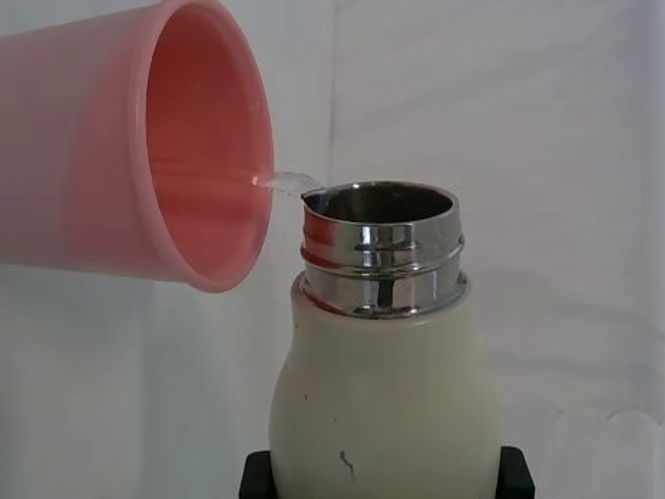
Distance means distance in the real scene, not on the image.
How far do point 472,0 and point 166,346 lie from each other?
16.74 inches

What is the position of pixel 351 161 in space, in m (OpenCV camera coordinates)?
(0.019, -0.081, 0.530)

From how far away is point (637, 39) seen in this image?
47.3 centimetres

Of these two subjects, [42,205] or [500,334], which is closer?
[42,205]

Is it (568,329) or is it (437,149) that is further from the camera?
(437,149)

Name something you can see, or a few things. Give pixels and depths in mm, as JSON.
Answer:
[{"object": "thermos", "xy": [381, 436], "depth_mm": 132}, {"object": "cup lid", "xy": [383, 248], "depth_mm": 122}]

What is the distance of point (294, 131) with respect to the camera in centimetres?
44.5

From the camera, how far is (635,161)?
459 millimetres

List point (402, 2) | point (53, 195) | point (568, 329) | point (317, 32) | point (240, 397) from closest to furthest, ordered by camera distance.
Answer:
point (53, 195)
point (240, 397)
point (568, 329)
point (317, 32)
point (402, 2)

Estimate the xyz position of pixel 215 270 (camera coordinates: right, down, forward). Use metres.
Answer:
(-0.028, 0.005, 0.138)

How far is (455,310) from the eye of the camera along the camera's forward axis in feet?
0.43

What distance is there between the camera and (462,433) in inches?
5.34

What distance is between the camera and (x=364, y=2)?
55.0cm

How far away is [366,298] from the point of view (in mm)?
126

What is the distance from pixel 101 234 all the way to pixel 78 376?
0.11 m

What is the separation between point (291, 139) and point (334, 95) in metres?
0.13

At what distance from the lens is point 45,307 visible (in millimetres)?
190

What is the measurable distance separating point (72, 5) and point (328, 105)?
0.34 metres
